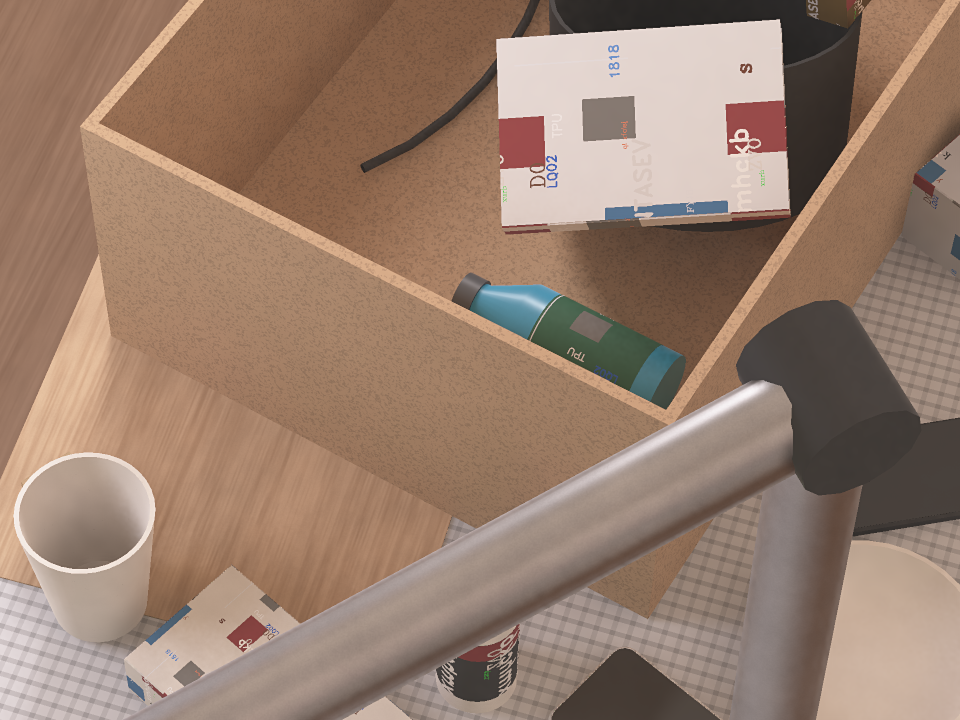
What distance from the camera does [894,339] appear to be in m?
2.03

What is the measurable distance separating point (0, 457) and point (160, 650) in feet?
3.35

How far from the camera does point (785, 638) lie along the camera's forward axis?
1.40m

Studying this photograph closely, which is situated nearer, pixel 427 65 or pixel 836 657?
pixel 836 657

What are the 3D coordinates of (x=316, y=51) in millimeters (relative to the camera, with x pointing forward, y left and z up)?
(2089, 110, 207)

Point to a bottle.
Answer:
(578,336)

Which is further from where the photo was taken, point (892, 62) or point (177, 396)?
point (892, 62)

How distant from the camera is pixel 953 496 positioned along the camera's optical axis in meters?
1.95

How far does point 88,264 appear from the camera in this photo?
2.96m

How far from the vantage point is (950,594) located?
1892 millimetres

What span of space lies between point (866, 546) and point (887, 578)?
0.96 inches

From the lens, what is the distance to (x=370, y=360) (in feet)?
6.09

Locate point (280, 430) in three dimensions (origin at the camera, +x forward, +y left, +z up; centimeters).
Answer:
(198.1, 12.7, -4.5)

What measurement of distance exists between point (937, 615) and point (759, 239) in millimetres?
305

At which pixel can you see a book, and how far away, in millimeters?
[642,127], 1885 millimeters

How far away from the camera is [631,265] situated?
6.735 ft

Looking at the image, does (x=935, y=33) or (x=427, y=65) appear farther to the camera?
(x=427, y=65)

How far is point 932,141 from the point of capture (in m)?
2.03

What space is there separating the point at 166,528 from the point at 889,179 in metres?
0.50
